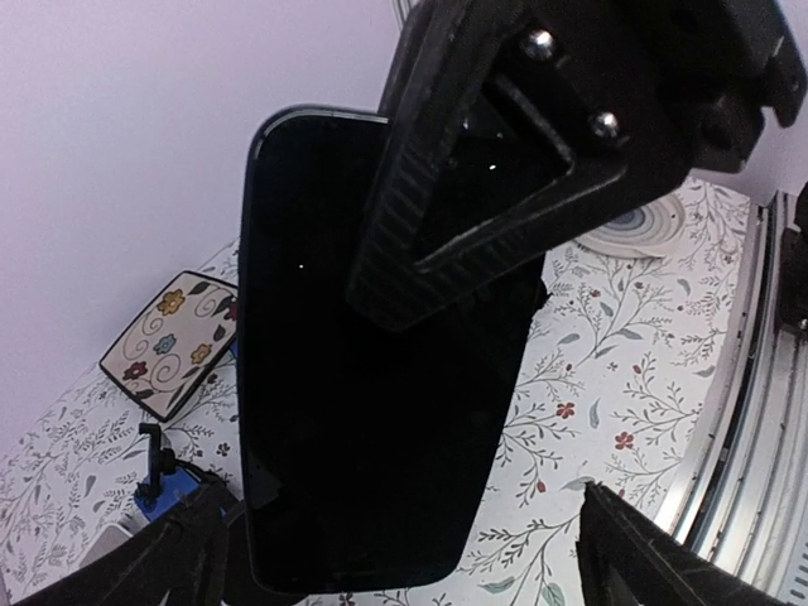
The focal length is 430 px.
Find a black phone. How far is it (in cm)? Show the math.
Pixel: (371, 426)
Edge pixels: (240, 349), (522, 354)
Span in the image = sqrt((522 - 240)^2 + (354 - 349)^2) = 282 px
Actual span: about 6.9 cm
Depth = focal length * actual span / span in the image = 430 * 6.9 / 282 = 10.5 cm
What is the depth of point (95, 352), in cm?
56.1
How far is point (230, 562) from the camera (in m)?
0.244
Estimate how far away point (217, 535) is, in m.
0.092
